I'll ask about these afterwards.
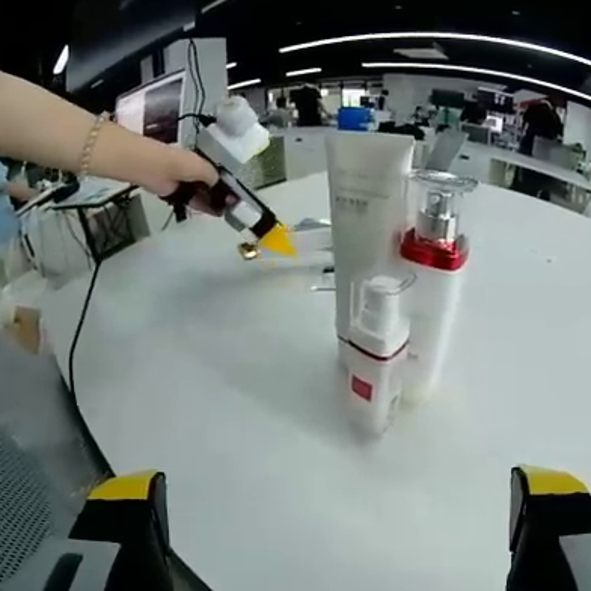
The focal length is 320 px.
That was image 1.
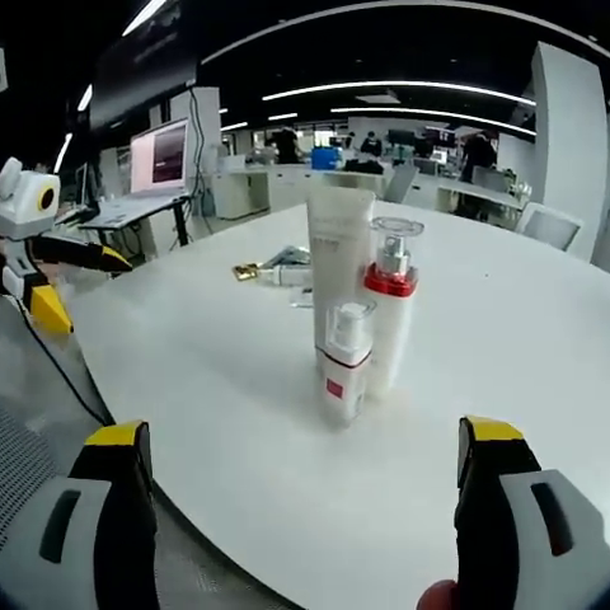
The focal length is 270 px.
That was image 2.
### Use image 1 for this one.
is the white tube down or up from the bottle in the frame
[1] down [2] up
2

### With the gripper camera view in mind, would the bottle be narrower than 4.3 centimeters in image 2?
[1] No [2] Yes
2

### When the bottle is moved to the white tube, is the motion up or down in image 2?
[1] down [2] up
2

